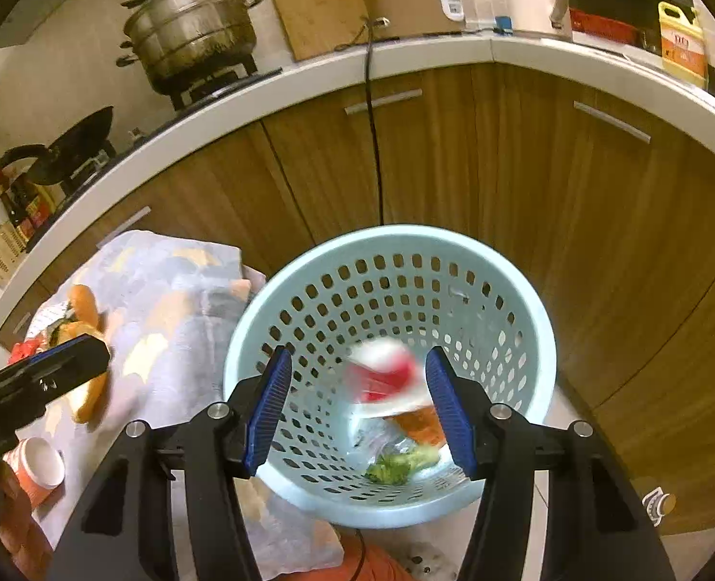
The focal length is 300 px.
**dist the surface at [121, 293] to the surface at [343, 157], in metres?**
0.401

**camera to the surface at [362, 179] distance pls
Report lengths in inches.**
20.4

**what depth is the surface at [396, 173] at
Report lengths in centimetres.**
53.2

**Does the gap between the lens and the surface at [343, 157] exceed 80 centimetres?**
No

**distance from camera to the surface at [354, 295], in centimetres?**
35.8

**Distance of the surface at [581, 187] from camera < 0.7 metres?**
Yes

